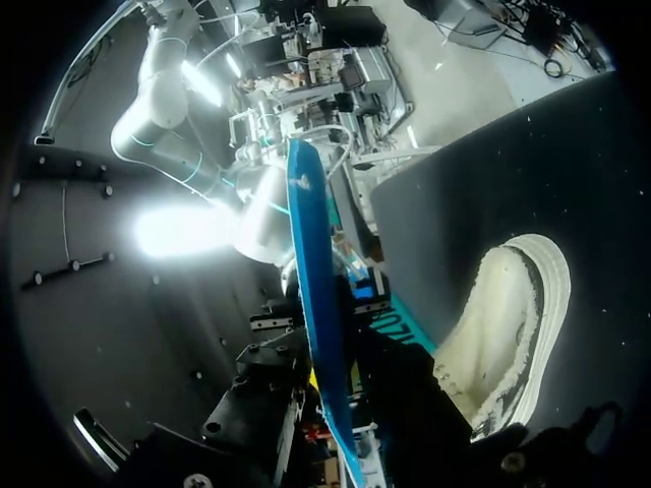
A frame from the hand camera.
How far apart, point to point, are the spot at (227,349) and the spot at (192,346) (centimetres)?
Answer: It comes to 72.6 centimetres.
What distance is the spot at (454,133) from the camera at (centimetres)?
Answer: The depth is 98.4 centimetres.
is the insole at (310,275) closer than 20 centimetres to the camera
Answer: Yes
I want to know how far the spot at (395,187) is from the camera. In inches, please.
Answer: Roughly 16.7 inches from the viewpoint.
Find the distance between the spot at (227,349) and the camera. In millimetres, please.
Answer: Its depth is about 2684 millimetres.
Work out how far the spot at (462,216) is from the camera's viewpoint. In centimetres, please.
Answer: That's 21.7 centimetres.
